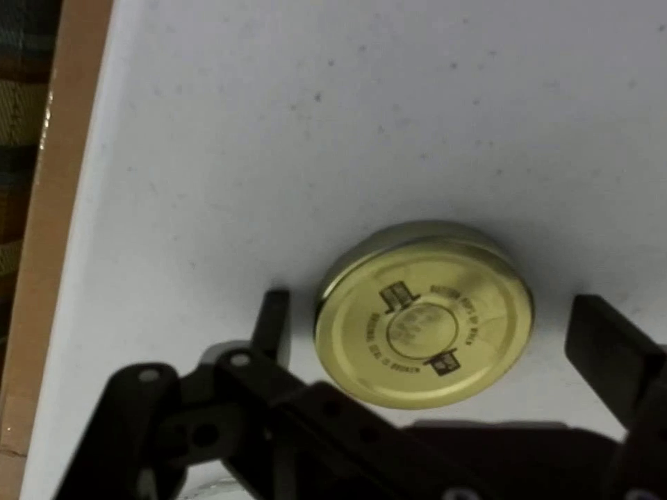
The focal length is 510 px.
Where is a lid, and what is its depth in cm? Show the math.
Location: (425, 318)
Edge pixels: (317, 353), (528, 296)
Span in the image = √((528 − 317)² + (353 − 296)²) = 219 px
Real span ≈ 6.7 cm
Distance = focal length × real span / span in the image = 510 × 6.7 / 219 = 15.6 cm
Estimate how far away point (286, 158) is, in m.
0.139
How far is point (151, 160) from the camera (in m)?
0.139
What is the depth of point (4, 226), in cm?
21.7
